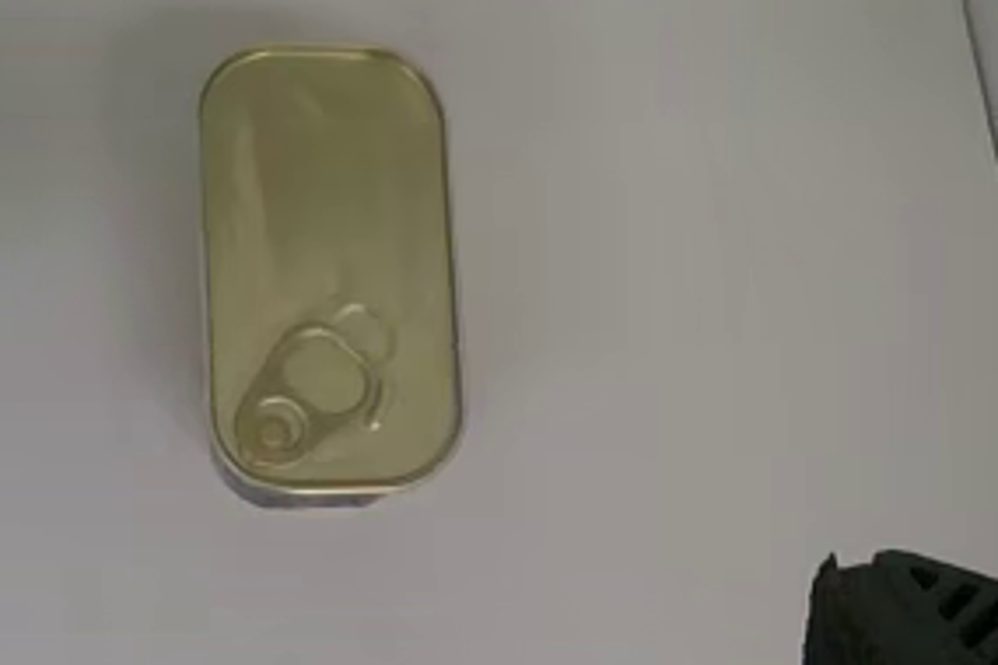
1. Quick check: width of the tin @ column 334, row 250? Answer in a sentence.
Measured across, the tin @ column 334, row 250 comes to 0.054 meters.
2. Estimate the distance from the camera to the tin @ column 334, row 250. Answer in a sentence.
From the viewpoint of this photo, the tin @ column 334, row 250 is 0.302 meters away.
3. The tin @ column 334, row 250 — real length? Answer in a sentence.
In real life, the tin @ column 334, row 250 is about 0.102 meters long.
